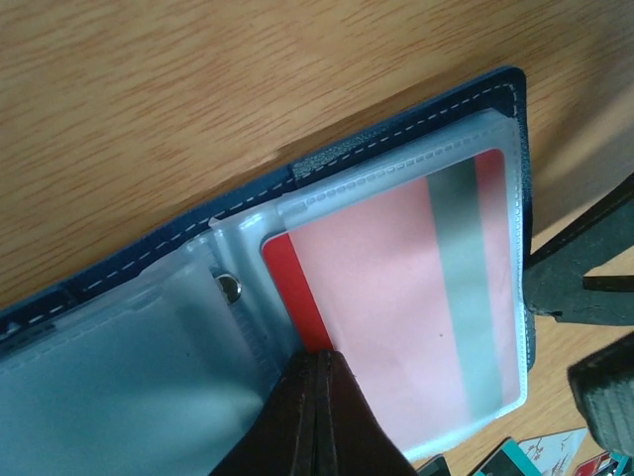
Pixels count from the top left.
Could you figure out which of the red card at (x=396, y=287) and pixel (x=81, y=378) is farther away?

Probably the red card at (x=396, y=287).

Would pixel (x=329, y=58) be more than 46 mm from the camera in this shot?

Yes.

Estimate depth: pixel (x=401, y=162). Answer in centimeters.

About 7.7 cm from the camera.

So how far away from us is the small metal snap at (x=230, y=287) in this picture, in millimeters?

I'd estimate 77 mm.

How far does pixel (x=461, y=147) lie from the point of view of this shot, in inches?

Depth: 3.1 in.

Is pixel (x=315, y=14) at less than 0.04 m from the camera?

No.

